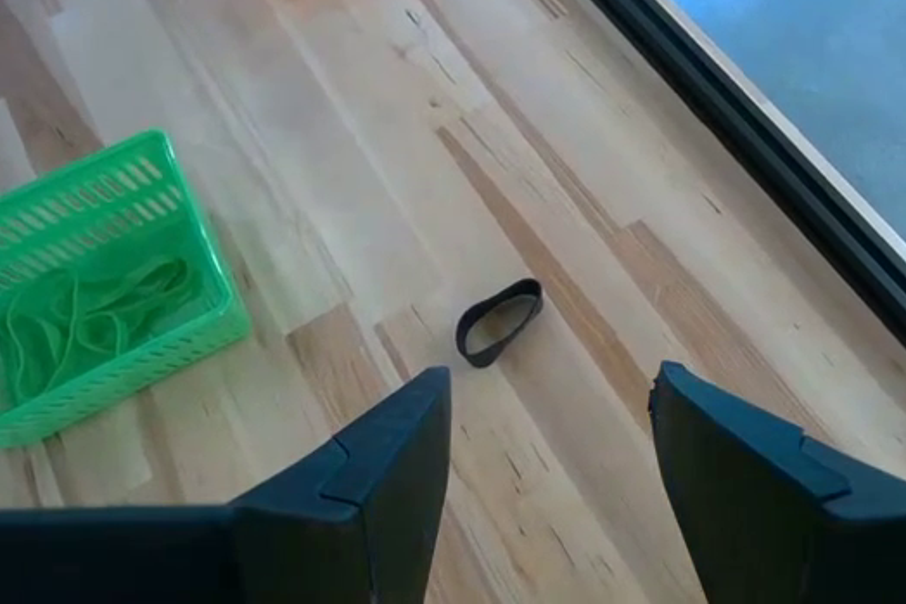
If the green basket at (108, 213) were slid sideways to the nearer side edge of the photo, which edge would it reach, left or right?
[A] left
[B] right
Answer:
[A] left
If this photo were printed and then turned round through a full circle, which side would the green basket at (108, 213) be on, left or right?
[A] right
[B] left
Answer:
[B] left
